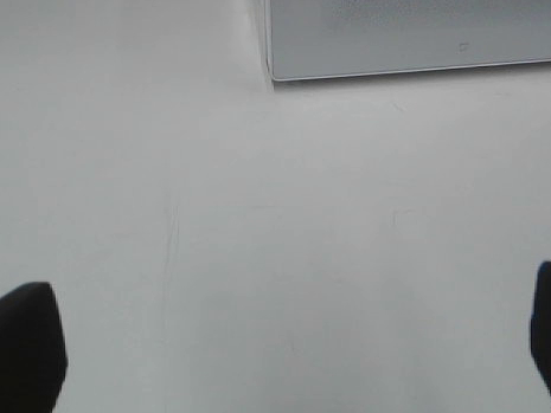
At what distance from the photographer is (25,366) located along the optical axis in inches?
4.32

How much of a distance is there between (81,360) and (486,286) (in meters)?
0.275

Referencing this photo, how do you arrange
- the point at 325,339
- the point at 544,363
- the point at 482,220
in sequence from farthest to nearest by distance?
the point at 482,220, the point at 325,339, the point at 544,363

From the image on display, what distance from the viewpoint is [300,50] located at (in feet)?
1.647

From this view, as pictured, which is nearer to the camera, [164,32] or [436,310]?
[436,310]

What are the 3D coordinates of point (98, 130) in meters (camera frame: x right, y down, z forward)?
(-0.155, -0.067, 0.521)

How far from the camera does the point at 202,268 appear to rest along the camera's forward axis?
16.84 inches

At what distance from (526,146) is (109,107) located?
0.371 metres

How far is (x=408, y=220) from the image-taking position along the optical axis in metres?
0.446

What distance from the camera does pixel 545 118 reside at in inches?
20.01

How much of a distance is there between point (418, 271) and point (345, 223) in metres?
0.066

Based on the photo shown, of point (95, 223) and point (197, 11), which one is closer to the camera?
point (95, 223)

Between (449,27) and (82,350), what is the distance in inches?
15.30

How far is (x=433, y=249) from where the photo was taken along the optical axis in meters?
0.429

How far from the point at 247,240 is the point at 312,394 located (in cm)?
12.4

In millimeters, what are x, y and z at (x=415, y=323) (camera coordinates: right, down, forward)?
(93, 78, 393)

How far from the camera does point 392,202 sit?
1.499 feet

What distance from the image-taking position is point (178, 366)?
0.383m

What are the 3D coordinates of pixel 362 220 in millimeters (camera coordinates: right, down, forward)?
(67, 11, 448)

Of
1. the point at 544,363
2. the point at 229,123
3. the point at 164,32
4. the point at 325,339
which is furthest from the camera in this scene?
the point at 164,32

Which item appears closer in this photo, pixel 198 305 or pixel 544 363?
pixel 544 363

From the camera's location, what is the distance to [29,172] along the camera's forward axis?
1.617 feet

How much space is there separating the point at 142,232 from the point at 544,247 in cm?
29.8
